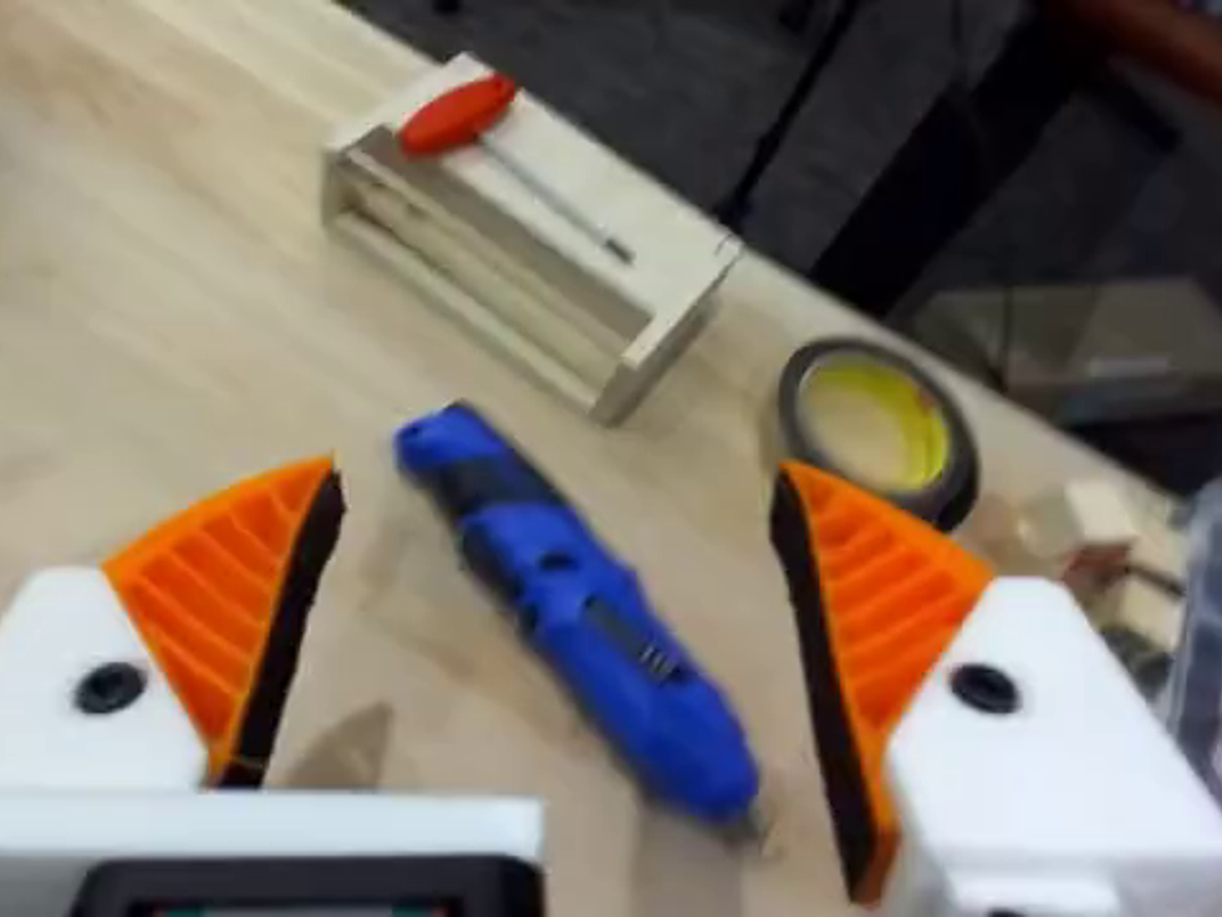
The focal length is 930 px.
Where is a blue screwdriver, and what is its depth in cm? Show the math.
Pixel: (579, 612)
Endpoints: (432, 413), (750, 830)
Apparent size = √((750 − 432)² + (830 − 413)²) = 524 px
Actual size ≈ 21.7 cm
Distance = focal length × actual size ÷ apparent size = 930 × 21.7 ÷ 524 = 38.5 cm
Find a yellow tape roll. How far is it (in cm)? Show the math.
Pixel: (871, 421)
Endpoints: (782, 377), (978, 469)
Apparent size = √((978 − 782)² + (469 − 377)²) = 217 px
Actual size ≈ 10.8 cm
Distance = focal length × actual size ÷ apparent size = 930 × 10.8 ÷ 217 = 46.3 cm
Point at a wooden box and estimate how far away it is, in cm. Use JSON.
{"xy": [528, 233], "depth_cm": 44.5}
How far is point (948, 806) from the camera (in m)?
0.12
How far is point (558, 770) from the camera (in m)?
0.37
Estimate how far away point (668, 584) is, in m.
0.42
